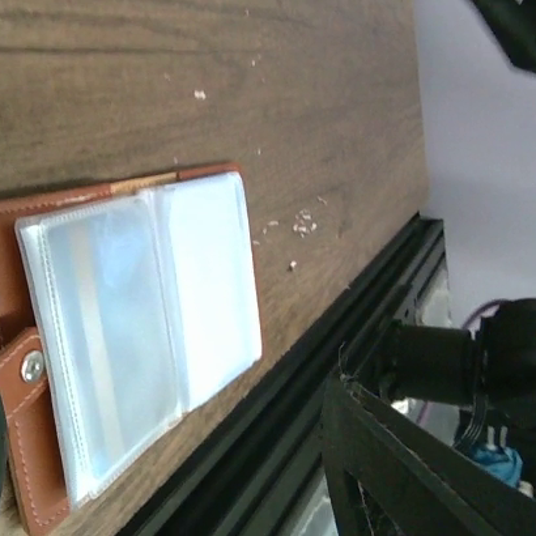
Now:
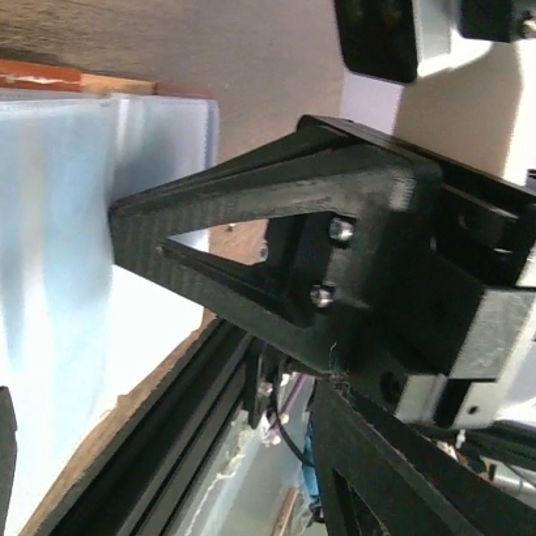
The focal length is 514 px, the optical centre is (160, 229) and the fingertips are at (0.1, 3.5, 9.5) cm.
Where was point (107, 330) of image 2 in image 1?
[161, 359]
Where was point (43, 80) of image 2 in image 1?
[82, 197]
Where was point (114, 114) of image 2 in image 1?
[145, 203]
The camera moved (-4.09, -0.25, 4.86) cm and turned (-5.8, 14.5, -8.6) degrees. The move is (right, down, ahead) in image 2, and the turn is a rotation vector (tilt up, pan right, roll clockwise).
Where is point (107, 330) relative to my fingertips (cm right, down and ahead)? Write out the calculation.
In image 1: (161, 359)
Lens distortion: small
Without the rotation = (161, 359) rotated by (5.8, -14.5, 8.6) degrees = (14, 297)
Disparity in x = 14 - 107 = -93 px
Pixels from centre = 14 - 160 = -146 px
Depth = (focal length * move right - pixels from centre * move ahead) / disparity = (514 * (-4.09) - (-146) * 4.86) / (-93) = (-2102.26 - (-709.56)) / (-93) = -1392.7 / (-93) = 15.0 cm
Right of the camera = (x - centre x) * depth / focal length = (107 - 160) * 15.0 / 514 = -1.5 cm
Down from the camera = (y - centre y) * depth / focal length = (330 - 229) * 15.0 / 514 = 2.9 cm
From the fingertips = (right, down, depth) - fingertips = (-1.5, 2.9, 15.0) - (0.1, 3.5, 9.5) = (-1.6, -0.6, 5.5) cm
Between the fingers? no
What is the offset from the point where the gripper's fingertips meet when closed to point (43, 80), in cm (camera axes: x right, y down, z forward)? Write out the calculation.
In image 1: (82, 197)
Lens distortion: small
Without the rotation = (82, 197) rotated by (5.8, -14.5, 8.6) degrees = (-51, 117)
Disparity in x = -51 - 43 = -94 px
Pixels from centre = -51 - 160 = -211 px
Depth = (focal length * move right - pixels from centre * move ahead) / disparity = (514 * (-4.09) - (-211) * 4.86) / (-94) = (-2102.26 - (-1025.46)) / (-94) = -1076.8 / (-94) = 11.5 cm
Right of the camera = (x - centre x) * depth / focal length = (43 - 160) * 11.5 / 514 = -2.6 cm
Down from the camera = (y - centre y) * depth / focal length = (80 - 229) * 11.5 / 514 = -3.3 cm
From the fingertips = (right, down, depth) - fingertips = (-2.6, -3.3, 11.5) - (0.1, 3.5, 9.5) = (-2.7, -6.8, 2.0) cm
Between the fingers? no
